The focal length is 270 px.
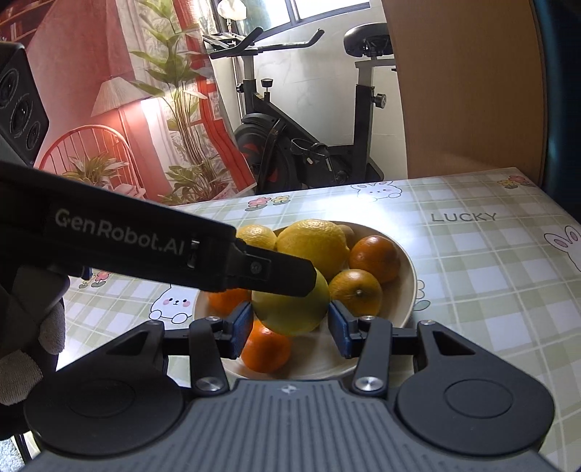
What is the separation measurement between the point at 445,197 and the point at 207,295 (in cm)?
32.4

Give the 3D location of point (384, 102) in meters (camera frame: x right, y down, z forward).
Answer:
(0.316, -0.456, 0.778)

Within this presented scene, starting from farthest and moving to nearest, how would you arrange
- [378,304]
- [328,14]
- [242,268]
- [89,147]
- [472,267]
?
[328,14] → [89,147] → [472,267] → [378,304] → [242,268]

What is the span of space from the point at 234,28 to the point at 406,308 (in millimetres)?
1816

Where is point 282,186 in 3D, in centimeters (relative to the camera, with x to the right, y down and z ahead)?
(-3.1, -25.3, 127.9)

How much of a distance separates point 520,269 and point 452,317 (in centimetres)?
9.6

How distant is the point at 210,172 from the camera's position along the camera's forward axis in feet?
3.783

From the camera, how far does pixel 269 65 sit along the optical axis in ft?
4.034

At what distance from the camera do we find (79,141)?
0.674 metres

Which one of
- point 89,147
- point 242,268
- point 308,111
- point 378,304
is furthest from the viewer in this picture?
point 308,111

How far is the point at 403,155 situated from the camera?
1.095m

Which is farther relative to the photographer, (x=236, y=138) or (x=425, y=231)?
(x=236, y=138)

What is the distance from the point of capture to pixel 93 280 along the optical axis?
1.187 ft

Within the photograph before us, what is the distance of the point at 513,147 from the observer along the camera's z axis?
1.154ft

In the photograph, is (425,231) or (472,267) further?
(425,231)

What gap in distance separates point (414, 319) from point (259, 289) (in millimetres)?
147

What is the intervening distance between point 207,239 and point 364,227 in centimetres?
21.7

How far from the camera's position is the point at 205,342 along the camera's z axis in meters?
0.075

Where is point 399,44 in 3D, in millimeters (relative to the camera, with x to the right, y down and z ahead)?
(212, -377, 388)

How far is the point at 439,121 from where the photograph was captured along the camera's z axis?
17.10 inches

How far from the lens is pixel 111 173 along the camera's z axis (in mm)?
811

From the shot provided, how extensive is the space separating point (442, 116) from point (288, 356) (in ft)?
1.641

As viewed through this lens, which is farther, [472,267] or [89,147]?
[89,147]
